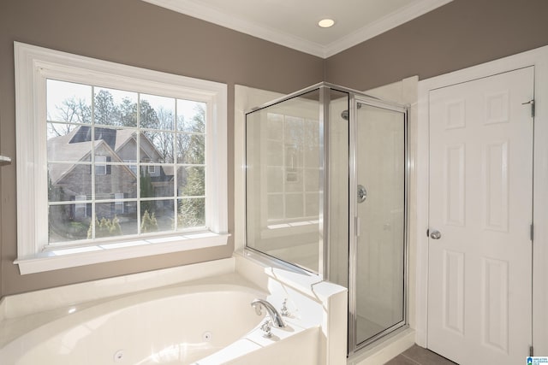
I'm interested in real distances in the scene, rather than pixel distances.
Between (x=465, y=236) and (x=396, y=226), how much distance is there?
17.5 inches

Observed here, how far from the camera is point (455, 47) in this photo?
198 centimetres

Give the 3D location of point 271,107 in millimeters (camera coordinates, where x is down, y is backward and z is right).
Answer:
(-583, -2209, -23)

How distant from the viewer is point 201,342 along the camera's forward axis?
1945 mm

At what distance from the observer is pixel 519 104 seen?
1689 millimetres

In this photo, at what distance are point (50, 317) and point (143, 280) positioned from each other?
53 cm

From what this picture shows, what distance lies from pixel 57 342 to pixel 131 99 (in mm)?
1549

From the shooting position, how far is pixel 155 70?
205 centimetres

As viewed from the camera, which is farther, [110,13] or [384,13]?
[384,13]

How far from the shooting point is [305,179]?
76.0 inches

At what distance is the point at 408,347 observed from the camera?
214 centimetres

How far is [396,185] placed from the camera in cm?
220

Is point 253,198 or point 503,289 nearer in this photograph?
point 503,289

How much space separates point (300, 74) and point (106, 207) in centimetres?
206

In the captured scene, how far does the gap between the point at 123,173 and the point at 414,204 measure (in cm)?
218

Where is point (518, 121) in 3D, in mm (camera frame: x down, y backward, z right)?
(-361, -1694, 1451)

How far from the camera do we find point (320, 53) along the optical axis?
2928 mm

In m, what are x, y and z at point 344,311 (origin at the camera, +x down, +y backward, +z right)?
(0.73, -1.61, 0.40)

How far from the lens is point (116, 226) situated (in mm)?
2010

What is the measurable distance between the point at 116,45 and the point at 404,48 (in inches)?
84.1
